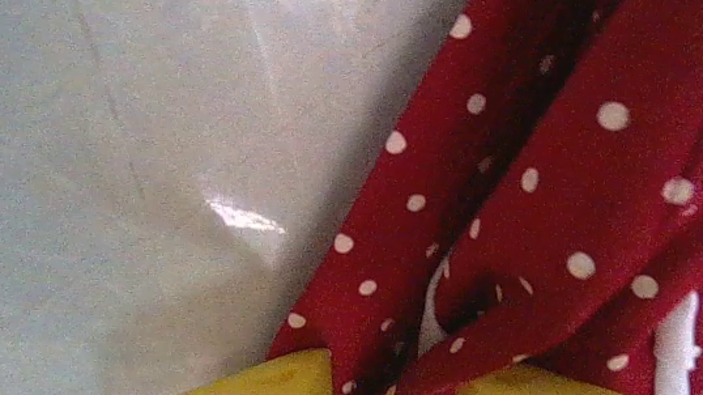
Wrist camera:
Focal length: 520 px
Say the depth of the cloth at (x=599, y=149).
Options: 5.9cm | 8.9cm | 3.9cm | 13.5cm
5.9cm
Gripper needs to go left or right to reach the cloth at (x=599, y=149)?
Options: right | left
right
To point my fingers straight at the cloth at (x=599, y=149), up or down in my image?
Options: down | up
up
